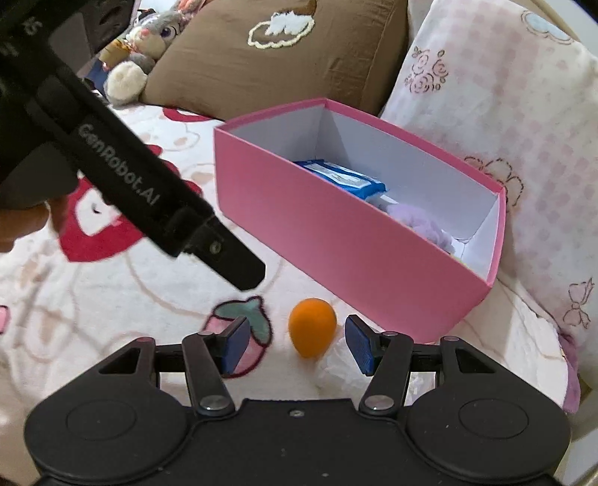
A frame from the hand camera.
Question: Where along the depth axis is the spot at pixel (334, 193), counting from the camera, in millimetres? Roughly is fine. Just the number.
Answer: 197

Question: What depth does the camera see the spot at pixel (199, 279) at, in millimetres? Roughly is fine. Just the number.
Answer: 256

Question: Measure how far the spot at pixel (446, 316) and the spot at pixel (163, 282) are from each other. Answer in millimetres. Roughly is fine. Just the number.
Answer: 248

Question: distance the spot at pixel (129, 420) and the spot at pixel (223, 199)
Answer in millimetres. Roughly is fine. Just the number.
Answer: 282

